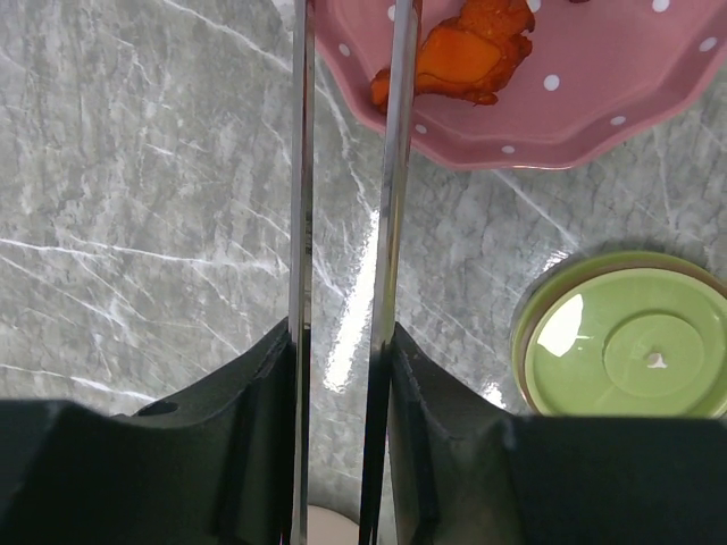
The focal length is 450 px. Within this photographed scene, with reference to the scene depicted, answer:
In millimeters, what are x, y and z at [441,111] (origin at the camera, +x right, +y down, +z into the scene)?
(38, -78, 212)

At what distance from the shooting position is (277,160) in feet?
0.804

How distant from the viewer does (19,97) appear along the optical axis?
262 mm

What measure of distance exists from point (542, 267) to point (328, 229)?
11.8cm

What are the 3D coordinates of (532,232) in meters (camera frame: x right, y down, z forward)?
(0.089, -0.023, 0.232)

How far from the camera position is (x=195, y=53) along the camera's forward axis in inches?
9.28

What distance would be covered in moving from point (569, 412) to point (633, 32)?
192 millimetres

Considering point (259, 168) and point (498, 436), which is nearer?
point (498, 436)

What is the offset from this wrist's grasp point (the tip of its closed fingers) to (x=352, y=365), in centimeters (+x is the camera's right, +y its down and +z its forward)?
(0.0, 3.8, 12.6)

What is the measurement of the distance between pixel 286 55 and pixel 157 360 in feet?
0.697

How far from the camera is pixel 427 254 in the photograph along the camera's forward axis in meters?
0.246

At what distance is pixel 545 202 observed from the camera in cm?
22.6

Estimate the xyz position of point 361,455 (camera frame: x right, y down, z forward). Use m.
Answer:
(0.000, 0.120, 0.295)

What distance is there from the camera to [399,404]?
0.098 metres

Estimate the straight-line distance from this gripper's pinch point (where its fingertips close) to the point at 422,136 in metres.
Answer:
0.108

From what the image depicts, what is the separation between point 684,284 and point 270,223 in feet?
0.707

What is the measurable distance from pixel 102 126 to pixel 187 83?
2.42 inches

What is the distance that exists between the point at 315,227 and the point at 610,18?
170 millimetres

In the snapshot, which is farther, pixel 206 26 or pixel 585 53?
pixel 206 26

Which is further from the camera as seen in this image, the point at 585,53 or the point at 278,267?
the point at 278,267

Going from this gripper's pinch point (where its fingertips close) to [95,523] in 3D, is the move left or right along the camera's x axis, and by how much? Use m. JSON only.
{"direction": "left", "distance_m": 0.019}

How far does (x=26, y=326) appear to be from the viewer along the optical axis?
0.314m

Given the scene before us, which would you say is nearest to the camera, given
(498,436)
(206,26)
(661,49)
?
(498,436)

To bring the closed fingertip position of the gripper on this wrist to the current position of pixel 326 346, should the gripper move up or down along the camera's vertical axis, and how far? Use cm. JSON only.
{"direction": "down", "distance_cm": 2.6}

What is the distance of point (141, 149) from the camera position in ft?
0.845

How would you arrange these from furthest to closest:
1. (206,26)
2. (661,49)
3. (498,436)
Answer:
(206,26) → (661,49) → (498,436)

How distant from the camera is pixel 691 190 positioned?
0.212 m
